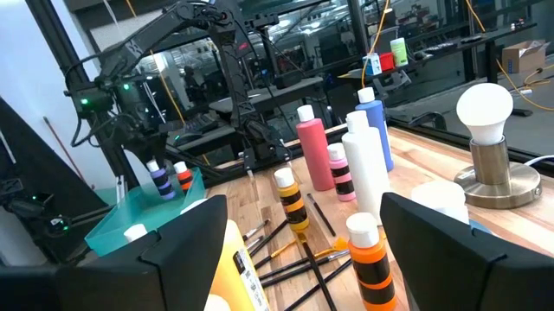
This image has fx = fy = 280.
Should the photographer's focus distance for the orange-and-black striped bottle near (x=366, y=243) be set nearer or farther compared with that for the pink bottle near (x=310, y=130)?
Nearer.
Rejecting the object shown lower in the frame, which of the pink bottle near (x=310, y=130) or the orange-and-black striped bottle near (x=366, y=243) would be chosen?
The pink bottle.
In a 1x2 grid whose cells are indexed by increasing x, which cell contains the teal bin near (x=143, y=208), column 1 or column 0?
Column 0.
